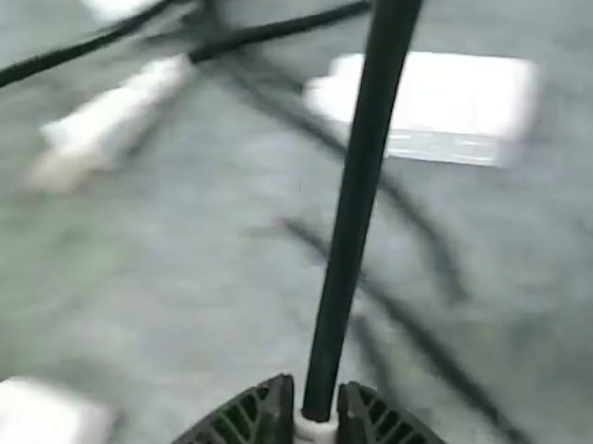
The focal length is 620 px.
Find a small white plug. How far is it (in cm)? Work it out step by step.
Position in the image: (93, 138)
Edges: (95, 98), (127, 152)
Apparent span = sqrt((127 - 95)^2 + (152 - 98)^2) = 63 px
Actual span: about 2.0 cm
Distance from the camera = focal length * actual span / apparent span = 620 * 2.0 / 63 = 19.7 cm
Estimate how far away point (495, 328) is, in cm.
18.3
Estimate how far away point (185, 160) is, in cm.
20.7
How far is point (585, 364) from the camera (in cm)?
17.9
